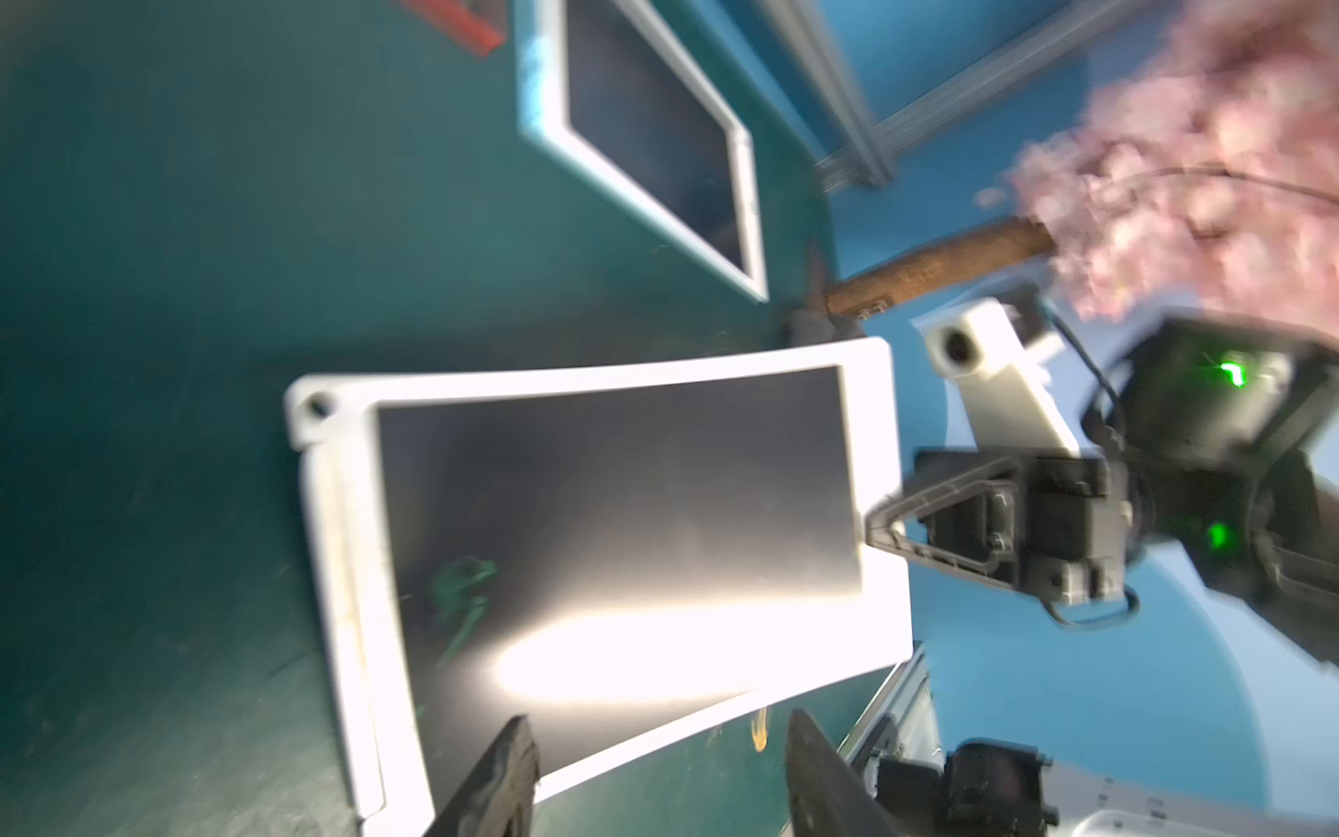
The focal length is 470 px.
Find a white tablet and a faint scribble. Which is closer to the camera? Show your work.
White tablet: at (593, 556), depth ≈ 19.8 cm
Faint scribble: at (462, 605), depth ≈ 17.8 cm
Compare the depths: 17.8 < 19.8
Closer to the camera: faint scribble
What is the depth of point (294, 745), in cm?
14.7
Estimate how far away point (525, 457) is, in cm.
18.9
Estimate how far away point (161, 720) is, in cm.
12.7
